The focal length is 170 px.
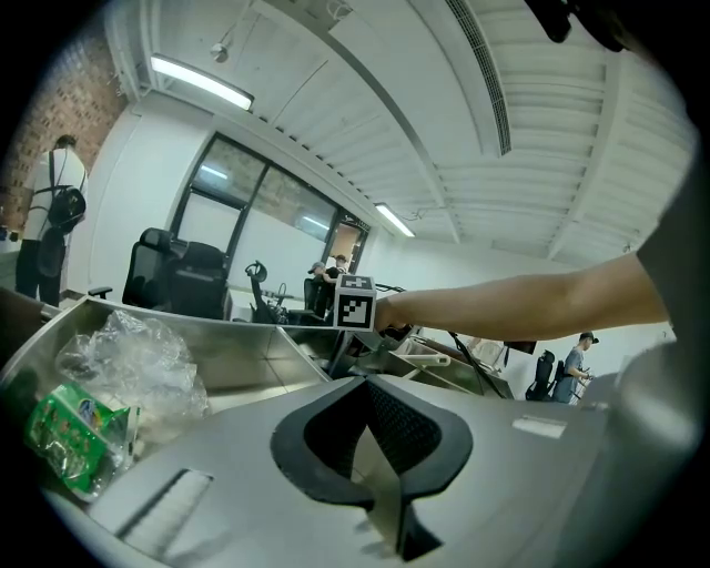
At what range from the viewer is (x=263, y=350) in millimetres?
275

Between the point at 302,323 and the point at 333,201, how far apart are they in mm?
2446

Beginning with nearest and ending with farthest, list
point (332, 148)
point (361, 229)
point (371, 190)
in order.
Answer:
point (332, 148)
point (371, 190)
point (361, 229)

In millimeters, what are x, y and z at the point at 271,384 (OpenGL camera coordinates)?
(-164, -193, -274)

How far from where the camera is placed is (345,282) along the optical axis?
0.273m

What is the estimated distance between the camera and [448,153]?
3.751ft

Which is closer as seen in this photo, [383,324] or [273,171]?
[383,324]

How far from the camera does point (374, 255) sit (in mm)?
3686

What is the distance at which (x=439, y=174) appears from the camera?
1789 mm

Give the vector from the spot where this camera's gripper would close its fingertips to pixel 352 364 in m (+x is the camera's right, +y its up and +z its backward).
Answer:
(-0.016, -0.097, -0.186)

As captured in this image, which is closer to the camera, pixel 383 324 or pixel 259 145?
pixel 383 324

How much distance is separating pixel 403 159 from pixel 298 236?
203.6 cm

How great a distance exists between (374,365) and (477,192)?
2541mm

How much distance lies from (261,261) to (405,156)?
8.342 ft

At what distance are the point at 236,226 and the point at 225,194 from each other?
0.488 metres

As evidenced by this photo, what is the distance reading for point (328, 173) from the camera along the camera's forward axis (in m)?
2.430

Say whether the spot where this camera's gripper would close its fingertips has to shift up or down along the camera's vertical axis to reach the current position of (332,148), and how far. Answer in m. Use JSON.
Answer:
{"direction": "up", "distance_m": 1.934}

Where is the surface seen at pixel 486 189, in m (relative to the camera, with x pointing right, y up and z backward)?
(1.646, 1.212, -1.640)

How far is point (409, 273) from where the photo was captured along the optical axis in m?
3.692

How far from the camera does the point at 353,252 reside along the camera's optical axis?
3.664 m

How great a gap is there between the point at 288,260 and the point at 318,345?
8.826ft

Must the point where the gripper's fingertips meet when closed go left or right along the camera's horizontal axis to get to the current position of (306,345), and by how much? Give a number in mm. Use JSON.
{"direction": "left", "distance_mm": 119}

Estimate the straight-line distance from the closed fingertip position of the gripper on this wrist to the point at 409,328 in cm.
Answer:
22.4

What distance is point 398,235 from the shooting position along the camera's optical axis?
3990 millimetres

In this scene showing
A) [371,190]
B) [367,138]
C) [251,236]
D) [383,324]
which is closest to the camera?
[383,324]

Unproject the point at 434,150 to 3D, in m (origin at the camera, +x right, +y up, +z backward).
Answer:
(0.690, 1.194, -1.174)

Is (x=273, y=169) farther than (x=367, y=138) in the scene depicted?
Yes
